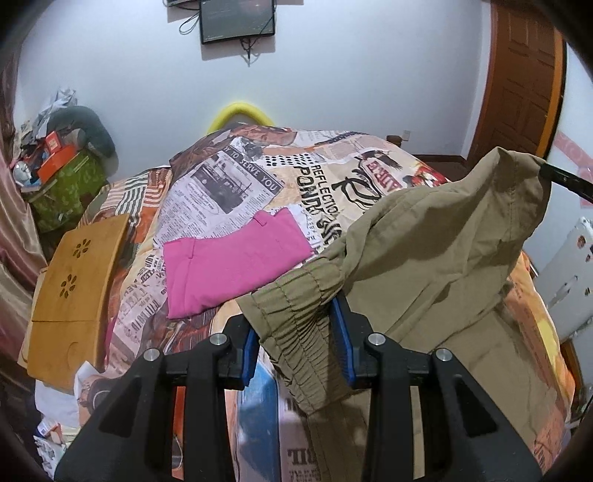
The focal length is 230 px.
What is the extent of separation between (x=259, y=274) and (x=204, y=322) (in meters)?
0.113

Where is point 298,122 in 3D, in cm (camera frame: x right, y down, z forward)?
(0.6, -75.4, 134.4)

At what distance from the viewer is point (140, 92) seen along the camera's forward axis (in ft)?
2.915

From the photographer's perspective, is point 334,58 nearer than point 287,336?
No

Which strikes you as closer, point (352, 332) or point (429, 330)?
point (352, 332)

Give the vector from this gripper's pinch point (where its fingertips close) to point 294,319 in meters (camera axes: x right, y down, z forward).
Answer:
(-0.001, 0.001, -0.033)

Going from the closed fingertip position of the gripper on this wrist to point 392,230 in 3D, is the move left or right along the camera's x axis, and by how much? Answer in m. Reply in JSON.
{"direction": "right", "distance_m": 0.064}

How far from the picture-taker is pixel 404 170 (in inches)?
19.68

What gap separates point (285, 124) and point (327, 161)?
0.951 meters

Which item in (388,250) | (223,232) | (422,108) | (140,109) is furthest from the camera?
(422,108)

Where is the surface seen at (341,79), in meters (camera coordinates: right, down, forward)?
(0.282, -1.018, 1.175)

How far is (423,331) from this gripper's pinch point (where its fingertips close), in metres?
0.105

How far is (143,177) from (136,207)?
0.536ft

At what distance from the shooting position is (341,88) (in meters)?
1.224

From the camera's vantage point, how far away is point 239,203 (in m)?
0.512

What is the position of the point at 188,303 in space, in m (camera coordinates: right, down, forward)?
(-0.168, 0.098, 0.312)

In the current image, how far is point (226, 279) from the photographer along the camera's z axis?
332mm

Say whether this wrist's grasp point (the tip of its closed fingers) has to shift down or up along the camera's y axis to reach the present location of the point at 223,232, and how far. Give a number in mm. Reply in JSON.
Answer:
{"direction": "up", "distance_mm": 49}

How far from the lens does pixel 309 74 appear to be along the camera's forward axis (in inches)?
44.05

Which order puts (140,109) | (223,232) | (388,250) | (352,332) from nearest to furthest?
1. (352,332)
2. (388,250)
3. (223,232)
4. (140,109)

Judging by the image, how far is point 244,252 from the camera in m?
0.373

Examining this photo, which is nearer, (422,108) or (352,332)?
(352,332)

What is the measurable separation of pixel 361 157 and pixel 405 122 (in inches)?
54.04

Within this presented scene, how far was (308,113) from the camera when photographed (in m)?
1.309

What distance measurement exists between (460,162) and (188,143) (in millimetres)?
2486

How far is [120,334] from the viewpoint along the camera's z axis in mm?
233

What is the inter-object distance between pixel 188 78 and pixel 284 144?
944 millimetres
